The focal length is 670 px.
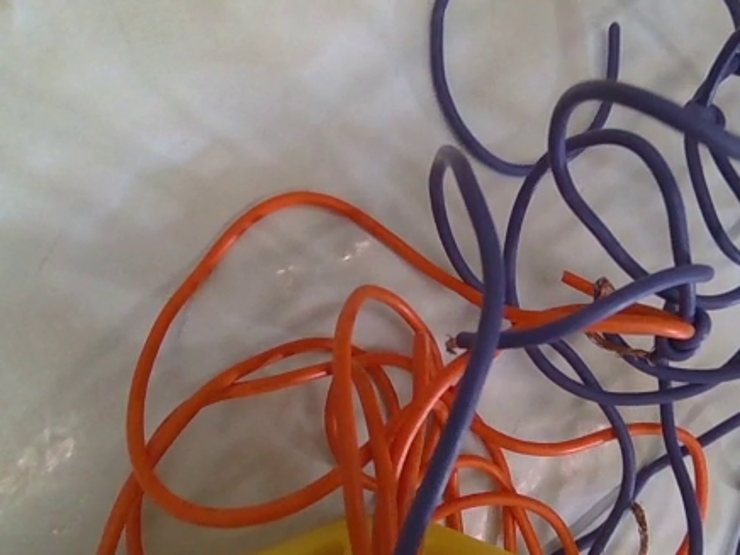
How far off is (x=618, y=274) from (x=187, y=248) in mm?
69

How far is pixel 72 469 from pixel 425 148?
0.220ft

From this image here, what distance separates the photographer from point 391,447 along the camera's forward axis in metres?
0.072

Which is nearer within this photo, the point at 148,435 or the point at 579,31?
the point at 148,435

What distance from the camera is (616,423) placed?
0.104 metres

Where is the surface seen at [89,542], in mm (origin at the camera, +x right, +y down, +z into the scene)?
(-36, 34, 85)

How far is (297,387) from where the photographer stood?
94mm

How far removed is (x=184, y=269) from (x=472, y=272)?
0.042 m

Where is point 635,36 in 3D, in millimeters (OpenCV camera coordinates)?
(46, -41, 115)

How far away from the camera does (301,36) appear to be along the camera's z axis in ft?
0.326

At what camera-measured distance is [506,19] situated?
0.357 feet

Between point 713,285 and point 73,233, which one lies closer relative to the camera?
point 73,233

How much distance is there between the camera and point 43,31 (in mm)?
90

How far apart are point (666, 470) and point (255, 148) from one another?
84 millimetres

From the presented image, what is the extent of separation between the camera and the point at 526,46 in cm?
10.9

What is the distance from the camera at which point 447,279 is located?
0.100 meters

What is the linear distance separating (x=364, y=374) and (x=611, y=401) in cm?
4.2

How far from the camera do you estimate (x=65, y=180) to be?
89 mm

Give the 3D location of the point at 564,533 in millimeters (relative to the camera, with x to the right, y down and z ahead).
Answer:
(30, 39, 100)

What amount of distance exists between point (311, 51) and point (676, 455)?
0.280 feet
